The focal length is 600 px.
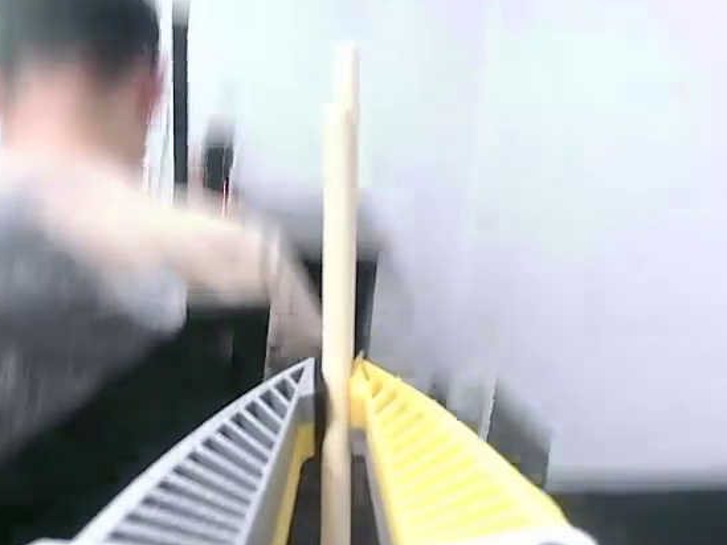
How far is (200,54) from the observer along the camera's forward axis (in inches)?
71.23

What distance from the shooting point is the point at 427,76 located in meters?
1.685

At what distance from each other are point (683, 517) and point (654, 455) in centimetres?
49.3

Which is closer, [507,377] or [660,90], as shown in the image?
[660,90]

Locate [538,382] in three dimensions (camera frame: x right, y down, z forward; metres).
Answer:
(0.383, 0.242, 1.330)

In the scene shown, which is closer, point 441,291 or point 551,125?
point 551,125

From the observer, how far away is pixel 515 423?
4.631 feet

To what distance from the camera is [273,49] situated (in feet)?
5.811

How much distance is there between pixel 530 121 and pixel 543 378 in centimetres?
57.3

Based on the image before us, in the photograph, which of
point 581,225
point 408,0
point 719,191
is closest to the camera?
point 719,191

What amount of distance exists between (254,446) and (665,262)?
1049mm

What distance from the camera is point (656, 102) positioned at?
1.042 meters

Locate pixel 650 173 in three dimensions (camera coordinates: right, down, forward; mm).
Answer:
(494, -170, 1044)

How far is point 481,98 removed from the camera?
1619 millimetres

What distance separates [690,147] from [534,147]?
40.0cm

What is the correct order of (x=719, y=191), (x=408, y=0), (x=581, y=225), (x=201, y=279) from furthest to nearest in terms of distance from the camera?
(x=408, y=0), (x=581, y=225), (x=719, y=191), (x=201, y=279)

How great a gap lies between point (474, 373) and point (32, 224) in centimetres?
136.9

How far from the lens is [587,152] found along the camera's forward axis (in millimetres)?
1190

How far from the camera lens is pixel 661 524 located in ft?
1.866

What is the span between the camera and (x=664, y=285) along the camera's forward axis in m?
1.012

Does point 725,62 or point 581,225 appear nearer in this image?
point 725,62

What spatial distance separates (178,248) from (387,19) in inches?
54.72

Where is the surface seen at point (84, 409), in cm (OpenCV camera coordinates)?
(-20.6, 10.1, 44.7)
